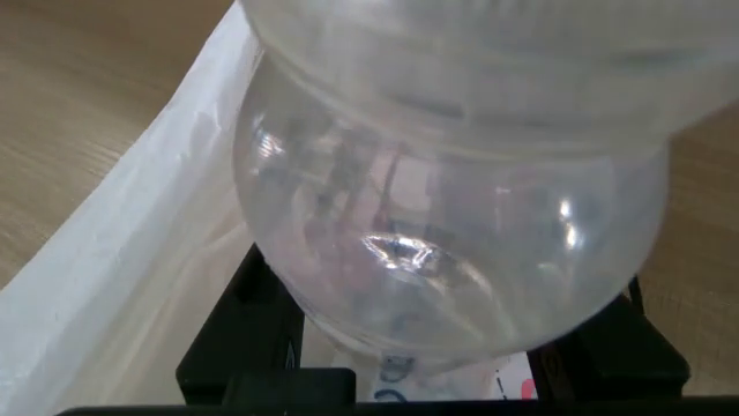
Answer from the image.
Tell me how far into the scene pixel x=39, y=149 sits, measured from the camera. In cm, please. Use a full sentence.
Answer: The camera's distance to pixel x=39, y=149 comes out to 30.1cm.
Could you tell me how far apart pixel x=39, y=149 and pixel x=56, y=154 really are, in cm? Use a full sentence.
Answer: The segment joining pixel x=39, y=149 and pixel x=56, y=154 has a length of 1.8cm.
Tell me the distance from the viewpoint to pixel x=19, y=259. In cm, please. Use a full sentence.
Answer: The camera is separated from pixel x=19, y=259 by 25.3cm.
I'd like the distance from the camera to pixel x=65, y=203. In cm, please. Use a full sentence.
Answer: From the lens, pixel x=65, y=203 is about 27.4cm away.
From this vantage point, how far off is pixel x=29, y=147, in cm? Use a full sentence.
Answer: Pixel x=29, y=147 has a depth from the camera of 30.3cm.
Can you tell how far pixel x=82, y=154 is from the camera, in cm? Use a full sentence.
Answer: The camera depth at pixel x=82, y=154 is 29.3cm.
How far from the camera would you say pixel x=56, y=154 is, in cm? Use a full sentence.
Answer: The range from the camera to pixel x=56, y=154 is 29.7cm.
I'm wondering how far pixel x=82, y=154 is from pixel x=29, y=147. In cm, please. Use a full sentence.
Answer: The distance separating pixel x=29, y=147 and pixel x=82, y=154 is roughly 5.2cm.
